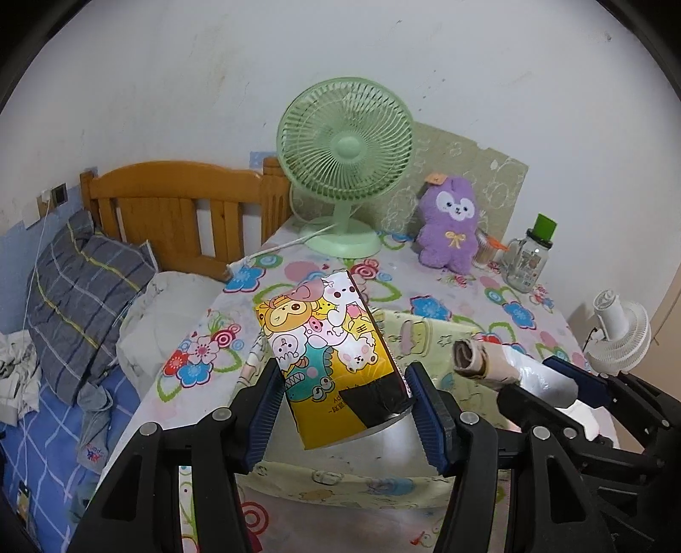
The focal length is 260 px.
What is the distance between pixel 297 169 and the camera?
371 millimetres

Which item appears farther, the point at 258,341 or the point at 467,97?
the point at 467,97

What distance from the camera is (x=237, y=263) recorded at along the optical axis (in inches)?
16.66

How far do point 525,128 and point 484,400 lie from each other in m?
0.626

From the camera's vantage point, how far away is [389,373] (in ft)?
0.337

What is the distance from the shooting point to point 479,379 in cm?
10.5

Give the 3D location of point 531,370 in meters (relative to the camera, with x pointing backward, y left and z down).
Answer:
(-0.112, -0.103, 0.040)

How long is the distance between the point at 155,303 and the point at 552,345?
79.1cm

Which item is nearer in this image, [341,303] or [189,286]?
[341,303]

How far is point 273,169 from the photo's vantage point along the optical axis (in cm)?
54.1

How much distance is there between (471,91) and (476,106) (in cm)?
3.8

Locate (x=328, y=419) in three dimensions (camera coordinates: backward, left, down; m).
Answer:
(-0.090, 0.005, 0.046)

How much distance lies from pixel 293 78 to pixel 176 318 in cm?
57.0

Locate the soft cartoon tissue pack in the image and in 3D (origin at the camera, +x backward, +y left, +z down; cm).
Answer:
(332, 353), at (-10.4, 0.4, 2.3)

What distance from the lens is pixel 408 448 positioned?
0.217 metres

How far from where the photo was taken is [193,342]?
282mm

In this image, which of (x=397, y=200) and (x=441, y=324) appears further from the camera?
(x=397, y=200)

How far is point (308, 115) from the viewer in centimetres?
30.9
